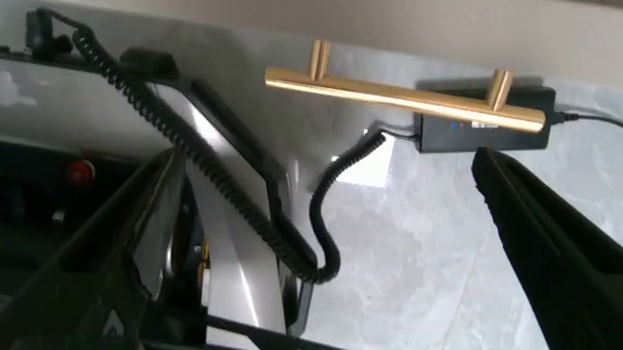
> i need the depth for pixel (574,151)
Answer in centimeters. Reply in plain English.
I'd estimate 73.3 centimeters.
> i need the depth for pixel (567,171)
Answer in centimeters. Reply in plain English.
I'd estimate 75.1 centimeters.
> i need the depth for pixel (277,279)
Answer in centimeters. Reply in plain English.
I'd estimate 55.7 centimeters.
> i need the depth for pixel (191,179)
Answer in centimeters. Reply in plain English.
I'd estimate 47.4 centimeters.
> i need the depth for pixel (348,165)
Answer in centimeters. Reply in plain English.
I'd estimate 76.6 centimeters.
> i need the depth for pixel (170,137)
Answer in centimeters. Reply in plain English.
I'd estimate 44.1 centimeters.
